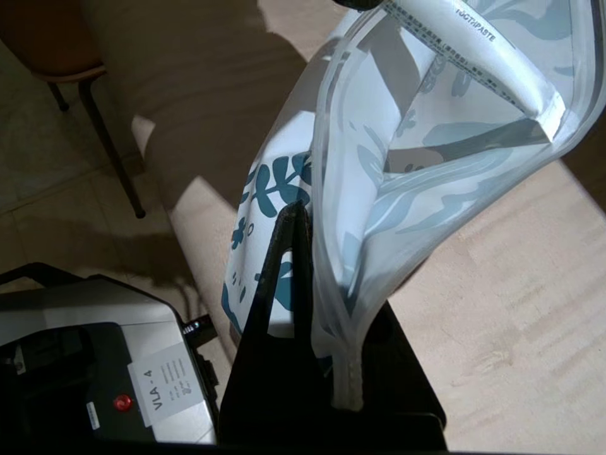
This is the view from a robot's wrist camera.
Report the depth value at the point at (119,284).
718 millimetres

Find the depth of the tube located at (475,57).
105 millimetres

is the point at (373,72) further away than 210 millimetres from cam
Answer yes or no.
no

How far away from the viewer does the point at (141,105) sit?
243 millimetres

